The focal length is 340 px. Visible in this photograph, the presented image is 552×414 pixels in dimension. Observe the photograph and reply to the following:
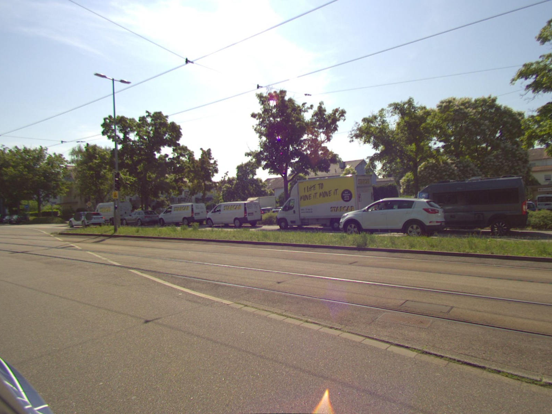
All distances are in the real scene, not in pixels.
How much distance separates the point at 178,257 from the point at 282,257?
3.49 meters

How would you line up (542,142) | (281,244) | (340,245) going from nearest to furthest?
(340,245) < (281,244) < (542,142)

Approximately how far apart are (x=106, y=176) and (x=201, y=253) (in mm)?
34164

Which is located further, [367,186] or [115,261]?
[367,186]

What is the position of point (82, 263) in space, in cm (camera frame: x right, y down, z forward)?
(-598, 170, 1087)

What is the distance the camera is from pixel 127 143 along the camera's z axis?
131 ft

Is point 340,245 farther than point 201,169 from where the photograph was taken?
No

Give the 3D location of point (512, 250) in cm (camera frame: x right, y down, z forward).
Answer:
(609, 108, 866)

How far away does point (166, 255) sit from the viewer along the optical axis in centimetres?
1171

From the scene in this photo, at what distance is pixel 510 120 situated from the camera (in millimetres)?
36055

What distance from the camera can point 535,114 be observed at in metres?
15.1

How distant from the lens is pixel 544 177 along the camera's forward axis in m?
64.9

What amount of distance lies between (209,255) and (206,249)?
181cm

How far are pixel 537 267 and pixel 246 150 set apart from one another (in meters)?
21.4

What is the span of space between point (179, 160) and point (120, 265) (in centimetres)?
3122

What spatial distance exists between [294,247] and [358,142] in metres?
11.6

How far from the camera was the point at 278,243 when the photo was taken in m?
12.9

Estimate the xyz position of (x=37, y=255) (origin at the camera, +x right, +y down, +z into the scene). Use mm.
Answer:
(-9003, 1788, 13315)

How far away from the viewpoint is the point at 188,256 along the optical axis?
11115 millimetres

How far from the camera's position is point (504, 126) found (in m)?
36.0

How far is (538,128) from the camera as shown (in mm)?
17136

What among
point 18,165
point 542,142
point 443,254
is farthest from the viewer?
point 18,165

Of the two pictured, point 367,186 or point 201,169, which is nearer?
point 367,186
